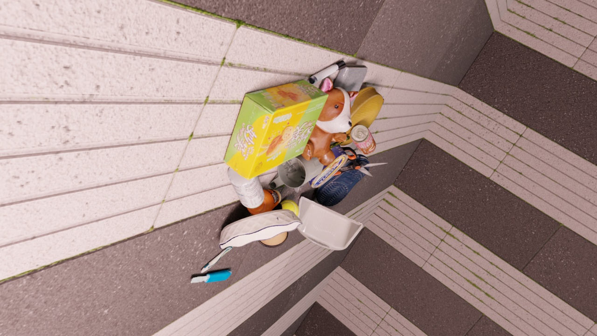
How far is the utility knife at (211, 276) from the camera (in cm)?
114.4
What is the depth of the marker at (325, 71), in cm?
96.8
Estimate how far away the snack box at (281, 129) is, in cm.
86.3
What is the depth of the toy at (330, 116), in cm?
103.0
